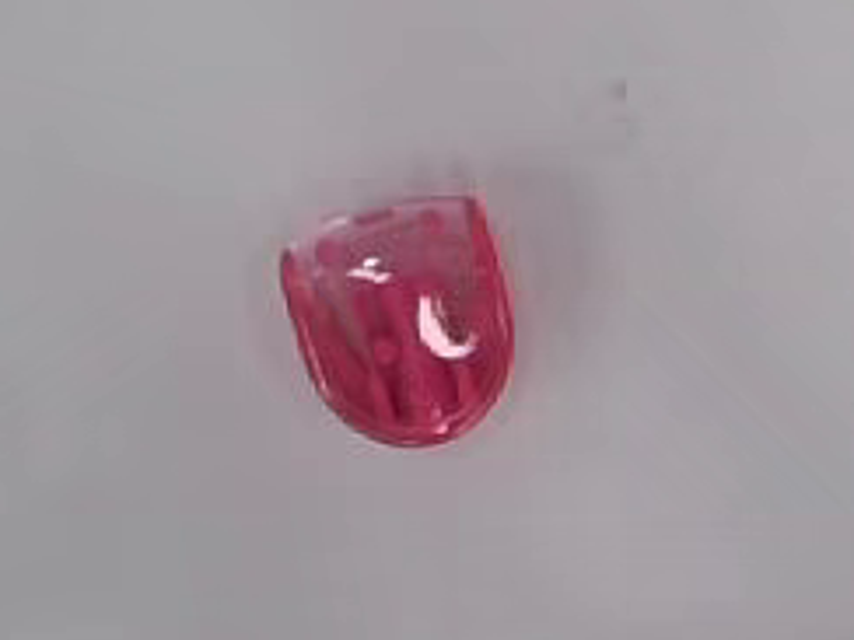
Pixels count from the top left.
- Guess how far the red translucent pencil sharpener at pixel (397, 299) is from the lens. In mm, please. Format: JSON
- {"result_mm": 286}
- How wide is the red translucent pencil sharpener at pixel (397, 299) from the gripper's point of view? In mm, please. Format: JSON
- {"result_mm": 36}
